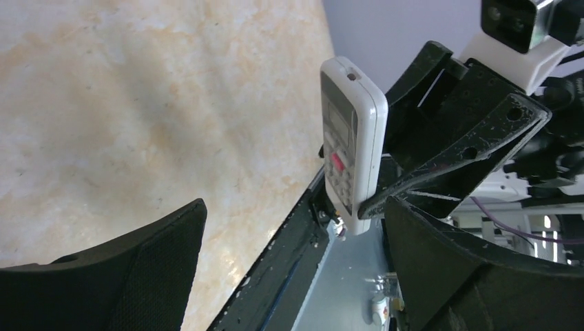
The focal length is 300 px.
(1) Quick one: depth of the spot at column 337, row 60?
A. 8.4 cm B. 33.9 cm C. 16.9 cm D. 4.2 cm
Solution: C.
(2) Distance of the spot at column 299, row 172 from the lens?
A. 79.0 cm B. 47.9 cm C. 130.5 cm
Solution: B.
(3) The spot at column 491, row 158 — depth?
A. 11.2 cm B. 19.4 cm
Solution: B.
